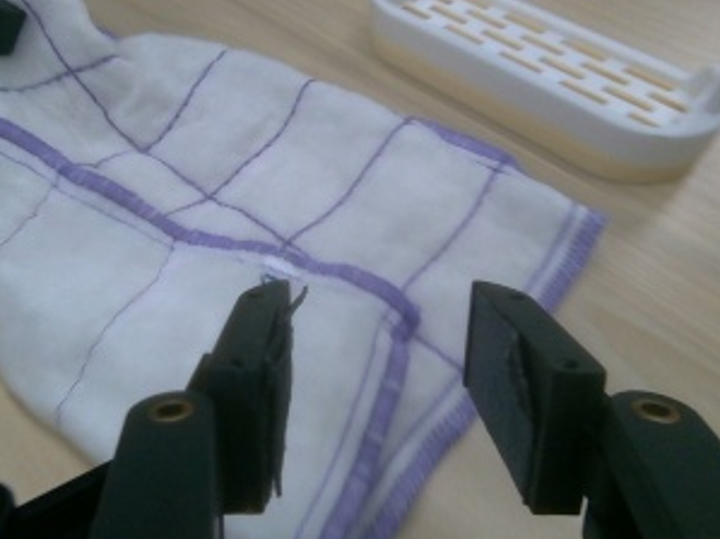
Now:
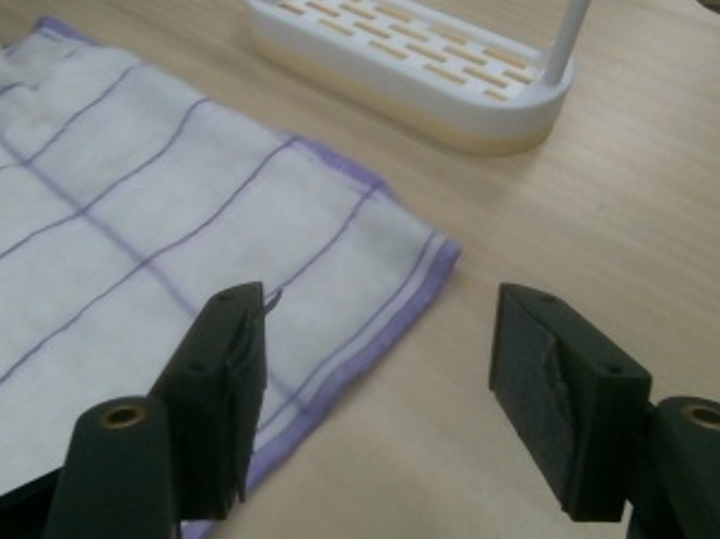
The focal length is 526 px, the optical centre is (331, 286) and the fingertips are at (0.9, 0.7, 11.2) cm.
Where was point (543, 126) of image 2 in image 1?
[693, 156]
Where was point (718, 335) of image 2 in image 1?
out of view
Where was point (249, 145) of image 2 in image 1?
[368, 122]
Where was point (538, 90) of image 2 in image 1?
[697, 118]
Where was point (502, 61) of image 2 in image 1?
[646, 82]
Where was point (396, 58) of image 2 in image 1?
[529, 71]
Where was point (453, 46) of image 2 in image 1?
[592, 63]
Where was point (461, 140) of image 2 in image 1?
[598, 165]
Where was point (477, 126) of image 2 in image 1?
[618, 150]
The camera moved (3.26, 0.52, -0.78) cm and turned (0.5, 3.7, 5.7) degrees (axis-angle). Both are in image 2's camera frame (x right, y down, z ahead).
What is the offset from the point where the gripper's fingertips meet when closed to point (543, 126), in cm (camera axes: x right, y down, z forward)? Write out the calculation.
In image 1: (693, 156)
Lens distortion: small
Without the rotation = (693, 156) rotated by (-0.5, -3.7, -5.7) degrees = (631, 134)
Shift in x = 631 - 543 = 88 px
Pixels from centre = 631 - 331 = 300 px
Depth = (focal length * move right - pixels from centre * move ahead) / shift = (526 * 3.26 - 300 * (-0.78)) / 88 = (1714.76 - (-234)) / 88 = 1948.76 / 88 = 22.1 cm
Right of the camera = (x - centre x) * depth / focal length = (543 - 331) * 22.1 / 526 = 8.9 cm
Down from the camera = (y - centre y) * depth / focal length = (126 - 286) * 22.1 / 526 = -6.7 cm
Offset = (right, down, depth) - fingertips = (8.9, -6.7, 22.1) - (0.9, 0.7, 11.2) = (8.0, -7.4, 10.9) cm
Between the fingers? no
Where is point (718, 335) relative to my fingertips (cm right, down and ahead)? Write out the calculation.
In image 1: out of view, so can't triangulate
Depth ≈ 17.7 cm
Right of the camera ≈ 13.2 cm
Down from the camera ≈ 1.7 cm
Offset = (right, down, depth) - fingertips = (13.2, 1.7, 17.7) - (0.9, 0.7, 11.2) = (12.3, 1.0, 6.5) cm
Between the fingers? no
